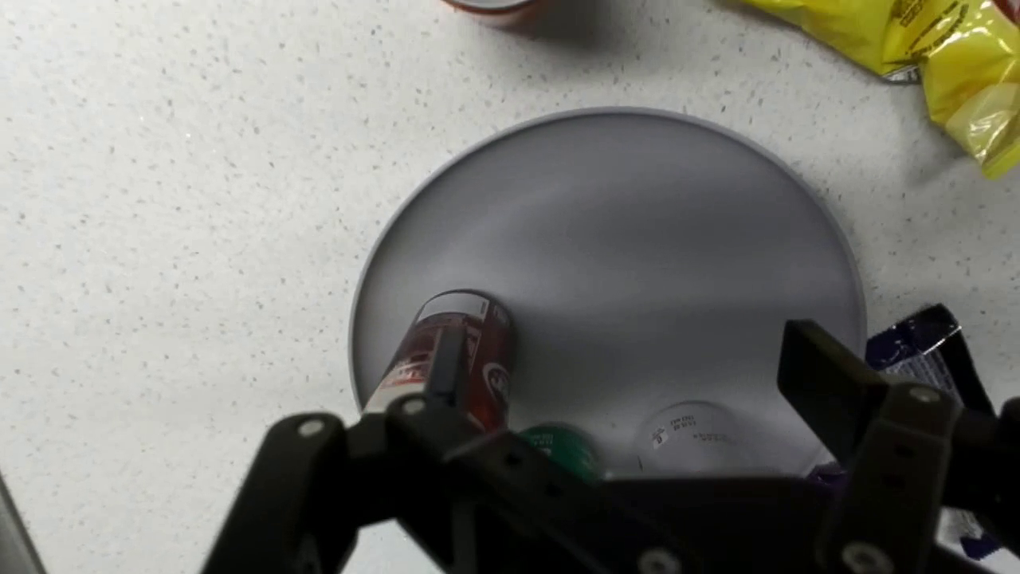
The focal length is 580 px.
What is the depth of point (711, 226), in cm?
28.5
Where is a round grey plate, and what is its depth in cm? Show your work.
Location: (649, 240)
Endpoints: (579, 428), (666, 112)
Size in the image = √((666 - 579)² + (428 - 112)²) = 328 px
True size ≈ 17.3 cm
Distance = focal length × true size / size in the image = 580 × 17.3 / 328 = 30.6 cm
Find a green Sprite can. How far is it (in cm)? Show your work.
Location: (564, 445)
Endpoints: (534, 426), (597, 466)
Size in the image = √((597 - 534)² + (466 - 426)²) = 75 px
True size ≈ 4.3 cm
Distance = focal length × true size / size in the image = 580 × 4.3 / 75 = 33.3 cm
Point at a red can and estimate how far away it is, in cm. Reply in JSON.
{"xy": [468, 309], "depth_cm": 28.5}
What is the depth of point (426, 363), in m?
0.23
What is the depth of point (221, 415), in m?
0.34
